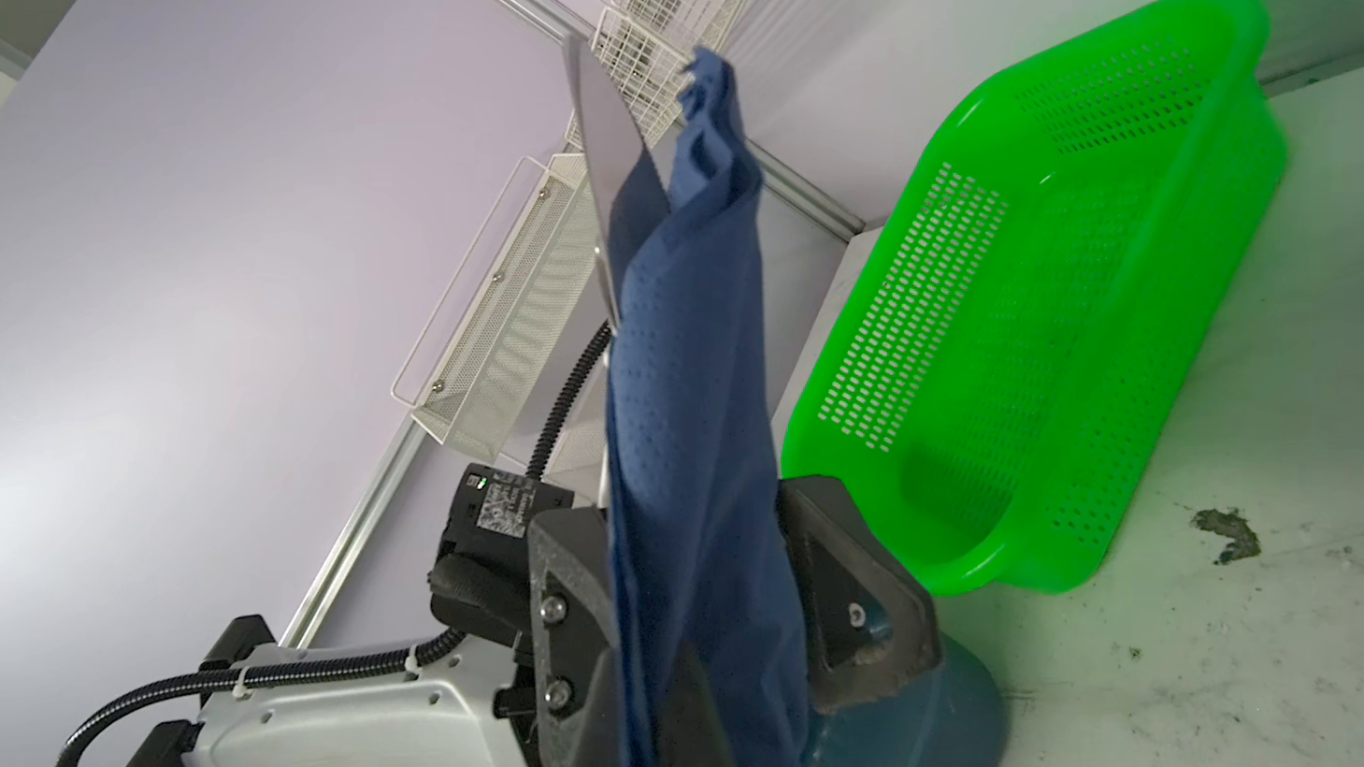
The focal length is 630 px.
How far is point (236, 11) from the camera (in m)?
0.735
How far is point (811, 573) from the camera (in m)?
0.195
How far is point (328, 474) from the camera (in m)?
0.733
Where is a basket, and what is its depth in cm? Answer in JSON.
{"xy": [1012, 347], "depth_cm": 49.7}
